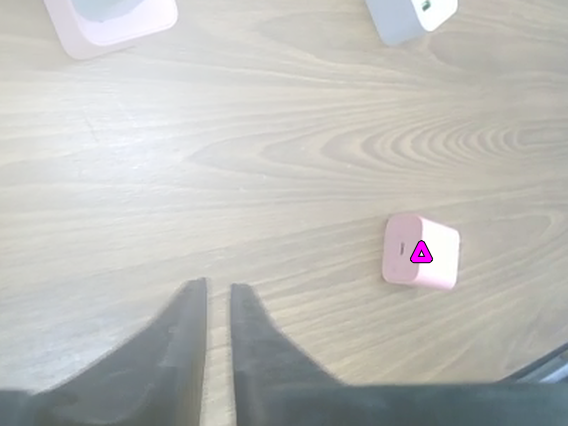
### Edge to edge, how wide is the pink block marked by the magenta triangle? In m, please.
approx. 0.048 m

